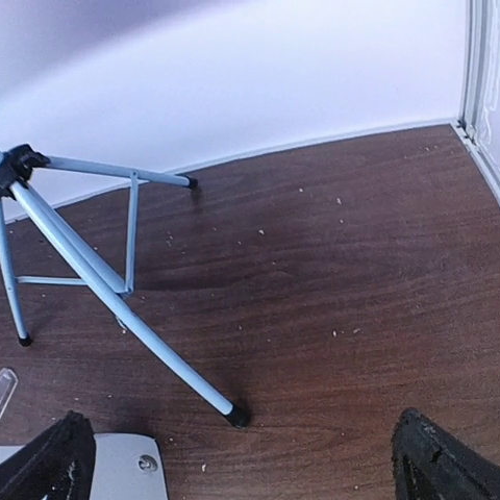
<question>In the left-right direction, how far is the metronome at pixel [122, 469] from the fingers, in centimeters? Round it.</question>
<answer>left 11 centimeters</answer>
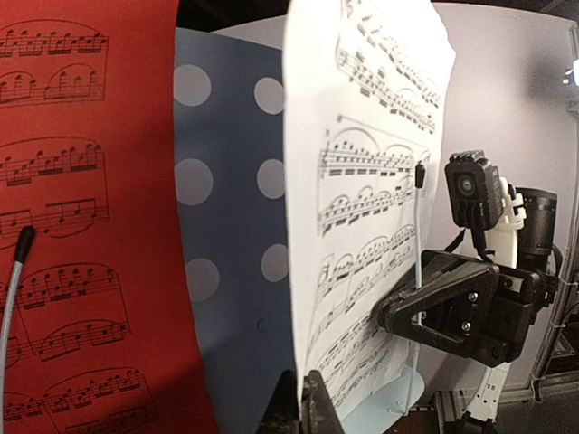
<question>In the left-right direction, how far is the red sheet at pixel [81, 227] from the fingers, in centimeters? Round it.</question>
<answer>left 8 centimeters</answer>
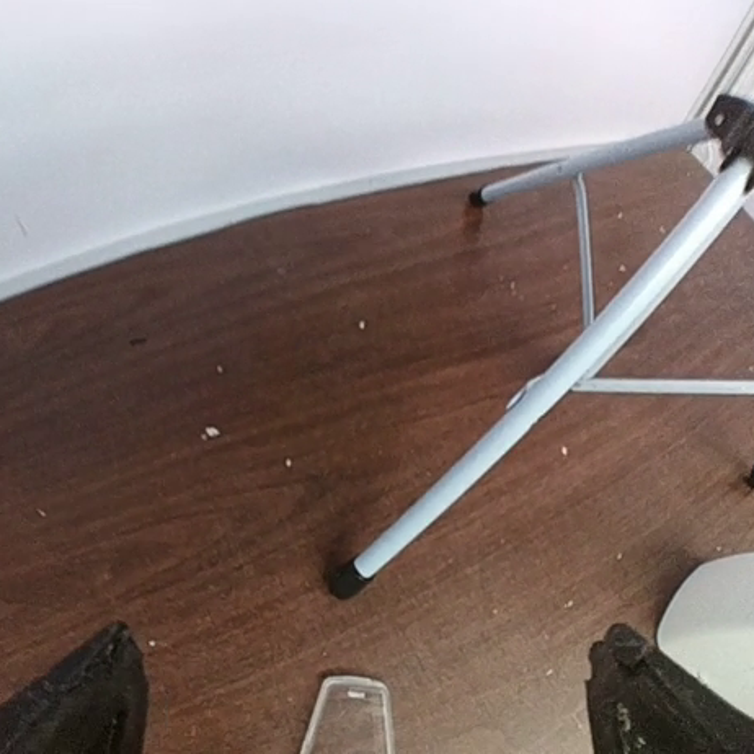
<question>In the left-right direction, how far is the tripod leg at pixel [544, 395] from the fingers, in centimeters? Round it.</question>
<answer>right 8 centimeters</answer>
